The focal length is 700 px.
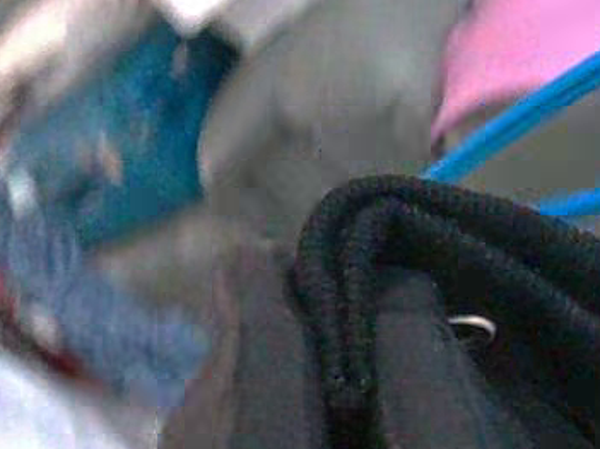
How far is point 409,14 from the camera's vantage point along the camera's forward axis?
0.994 m

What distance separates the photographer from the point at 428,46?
38.11 inches

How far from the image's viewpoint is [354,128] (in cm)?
92.2

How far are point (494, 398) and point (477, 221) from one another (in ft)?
0.101

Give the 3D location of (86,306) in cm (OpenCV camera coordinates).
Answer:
(-23.5, 9.0, 75.0)

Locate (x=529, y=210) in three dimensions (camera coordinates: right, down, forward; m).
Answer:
(0.030, -0.002, 0.091)

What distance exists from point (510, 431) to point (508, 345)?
3.0cm

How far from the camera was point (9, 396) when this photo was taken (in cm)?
76.5

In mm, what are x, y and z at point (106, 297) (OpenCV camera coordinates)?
(-221, 84, 781)

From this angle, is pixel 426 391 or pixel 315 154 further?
pixel 315 154

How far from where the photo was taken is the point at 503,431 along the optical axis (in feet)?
0.201

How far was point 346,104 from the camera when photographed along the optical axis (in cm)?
91.9

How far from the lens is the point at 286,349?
66 millimetres

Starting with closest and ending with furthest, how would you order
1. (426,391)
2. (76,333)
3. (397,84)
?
(426,391)
(76,333)
(397,84)

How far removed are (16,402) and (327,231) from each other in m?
0.780

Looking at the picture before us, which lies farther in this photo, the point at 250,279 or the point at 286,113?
the point at 286,113

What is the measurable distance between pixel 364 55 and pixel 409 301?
892 millimetres

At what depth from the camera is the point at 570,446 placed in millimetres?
91

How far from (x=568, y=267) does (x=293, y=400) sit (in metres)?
0.045

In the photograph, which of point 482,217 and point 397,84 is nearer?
point 482,217

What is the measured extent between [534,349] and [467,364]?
25 millimetres

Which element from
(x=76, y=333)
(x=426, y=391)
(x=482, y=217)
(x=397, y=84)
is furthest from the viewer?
(x=397, y=84)

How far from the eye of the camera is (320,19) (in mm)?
1078
